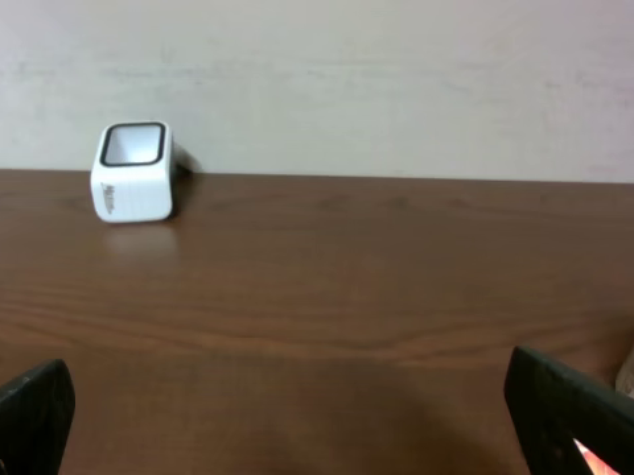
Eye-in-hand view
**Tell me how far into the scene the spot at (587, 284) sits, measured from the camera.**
About 42.1 centimetres.

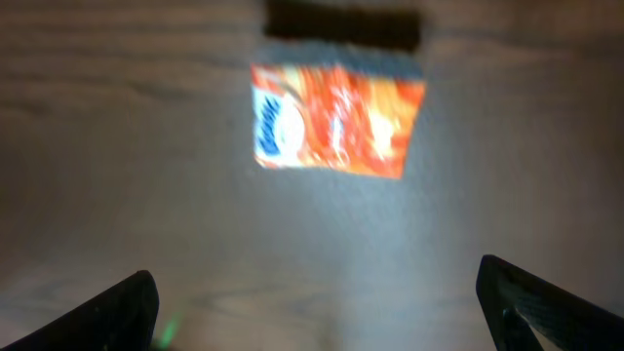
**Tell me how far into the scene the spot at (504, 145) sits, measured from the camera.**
About 16.3 centimetres.

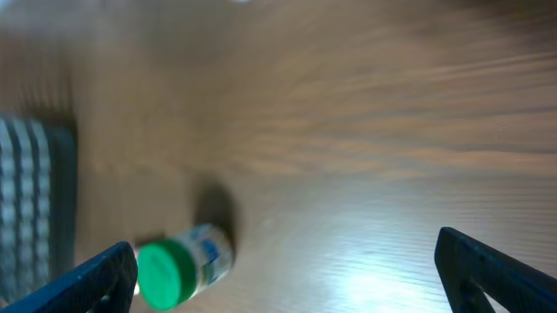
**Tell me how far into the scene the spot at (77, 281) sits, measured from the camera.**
About 6.7 centimetres.

